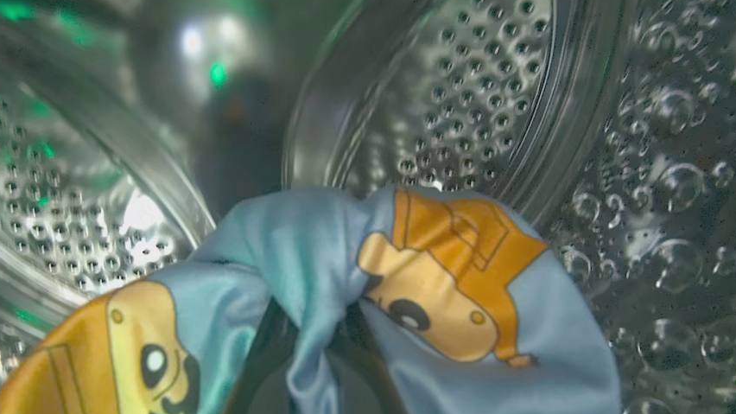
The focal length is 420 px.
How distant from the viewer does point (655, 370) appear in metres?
0.191

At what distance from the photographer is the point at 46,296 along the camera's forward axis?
0.241m

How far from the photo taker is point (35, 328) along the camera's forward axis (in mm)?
230

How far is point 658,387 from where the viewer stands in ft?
0.613

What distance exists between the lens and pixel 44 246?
0.780 ft

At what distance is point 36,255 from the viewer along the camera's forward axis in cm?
23.7

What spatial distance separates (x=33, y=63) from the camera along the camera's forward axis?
0.215 m
